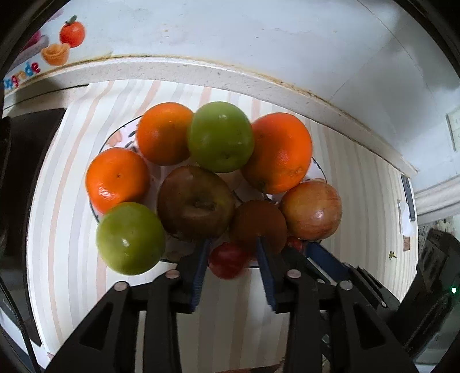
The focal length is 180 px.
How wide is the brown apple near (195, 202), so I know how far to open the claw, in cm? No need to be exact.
6cm
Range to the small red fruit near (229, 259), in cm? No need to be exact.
13cm
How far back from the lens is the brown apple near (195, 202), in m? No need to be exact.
0.12m
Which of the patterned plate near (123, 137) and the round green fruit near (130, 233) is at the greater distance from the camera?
the patterned plate
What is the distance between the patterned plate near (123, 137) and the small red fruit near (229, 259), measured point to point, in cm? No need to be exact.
17cm
